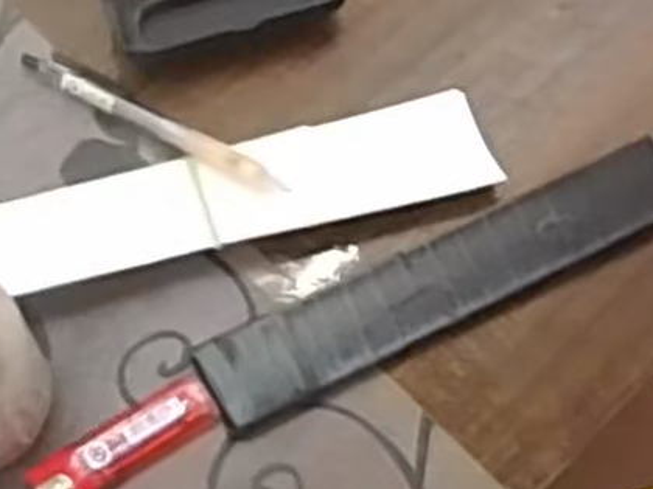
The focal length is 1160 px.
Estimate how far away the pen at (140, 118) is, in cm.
53.1
